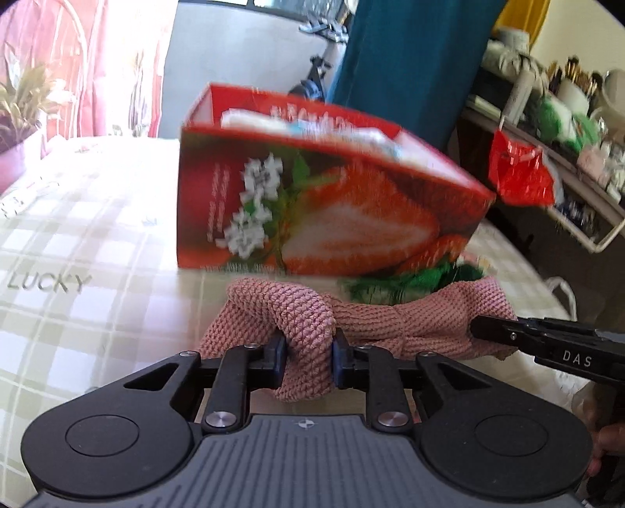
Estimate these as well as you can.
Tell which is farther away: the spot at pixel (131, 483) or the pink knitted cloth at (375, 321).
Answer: The pink knitted cloth at (375, 321)
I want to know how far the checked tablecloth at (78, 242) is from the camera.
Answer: 222 mm
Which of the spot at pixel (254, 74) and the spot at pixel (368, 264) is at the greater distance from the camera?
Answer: The spot at pixel (254, 74)
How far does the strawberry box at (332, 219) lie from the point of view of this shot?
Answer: 236 mm
